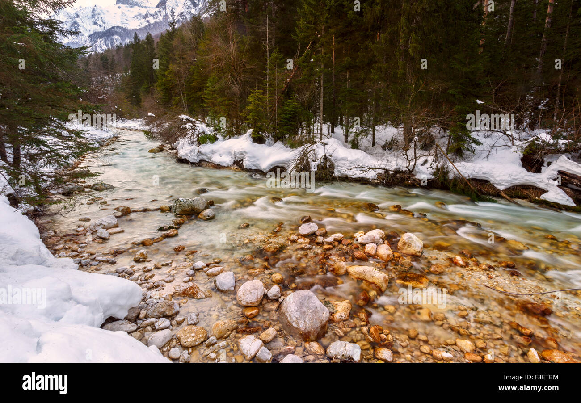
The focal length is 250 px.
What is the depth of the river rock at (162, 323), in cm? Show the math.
Edges: (154, 324), (170, 324)
Actual span ≈ 22.6 cm
Apparent span = 170 - 154 = 16 px
Depth = focal length × actual span / apparent span = 250 × 22.6 / 16 = 353.1 cm
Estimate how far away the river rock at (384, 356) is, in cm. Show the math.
Edges: (374, 355), (393, 355)
Actual span ≈ 23.2 cm
Apparent span = 393 - 374 = 19 px
Depth = focal length × actual span / apparent span = 250 × 23.2 / 19 = 305.3 cm
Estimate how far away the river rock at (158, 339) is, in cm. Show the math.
Edges: (147, 345), (171, 331)
Actual span ≈ 35.5 cm
Apparent span = √((171 - 147)² + (345 - 331)²) = 28 px
Depth = focal length × actual span / apparent span = 250 × 35.5 / 28 = 317.0 cm
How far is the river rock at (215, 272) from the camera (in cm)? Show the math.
Edges: (206, 274), (223, 267)
Actual span ≈ 36.1 cm
Apparent span = √((223 - 206)² + (274 - 267)²) = 18 px
Depth = focal length × actual span / apparent span = 250 × 36.1 / 18 = 501.4 cm
